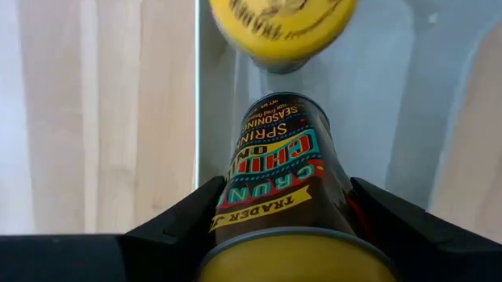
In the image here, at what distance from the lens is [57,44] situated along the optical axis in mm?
201

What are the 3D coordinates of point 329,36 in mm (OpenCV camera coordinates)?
(25, -33, 81)

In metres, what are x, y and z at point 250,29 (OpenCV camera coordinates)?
(0.000, -0.035, 0.082)

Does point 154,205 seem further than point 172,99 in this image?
Yes

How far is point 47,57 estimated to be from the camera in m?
0.203

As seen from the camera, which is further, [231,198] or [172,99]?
[172,99]

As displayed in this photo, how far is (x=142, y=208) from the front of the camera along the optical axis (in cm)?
22.6

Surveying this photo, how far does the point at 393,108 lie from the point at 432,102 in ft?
0.098

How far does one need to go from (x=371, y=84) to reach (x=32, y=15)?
25.6cm

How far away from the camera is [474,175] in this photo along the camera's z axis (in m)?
0.201

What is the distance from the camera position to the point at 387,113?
19.1 centimetres

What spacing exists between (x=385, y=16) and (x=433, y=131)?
0.093 m

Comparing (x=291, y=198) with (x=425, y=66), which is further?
(x=425, y=66)

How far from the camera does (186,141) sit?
0.689 ft

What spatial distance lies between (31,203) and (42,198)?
0.011 m

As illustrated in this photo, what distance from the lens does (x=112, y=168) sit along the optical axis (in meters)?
0.220

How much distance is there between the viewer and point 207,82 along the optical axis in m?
0.196
